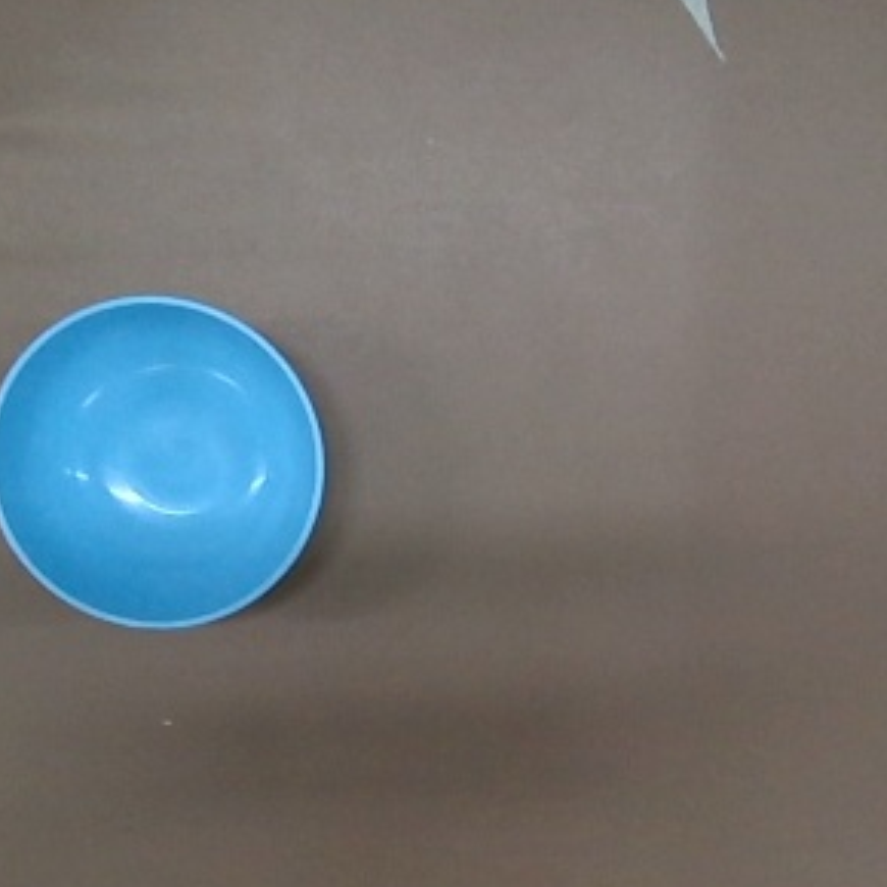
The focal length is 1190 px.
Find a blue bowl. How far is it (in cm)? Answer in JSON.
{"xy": [154, 435], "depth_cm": 51.5}
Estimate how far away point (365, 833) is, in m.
0.56
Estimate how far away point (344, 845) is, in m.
0.56
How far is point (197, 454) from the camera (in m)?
0.52
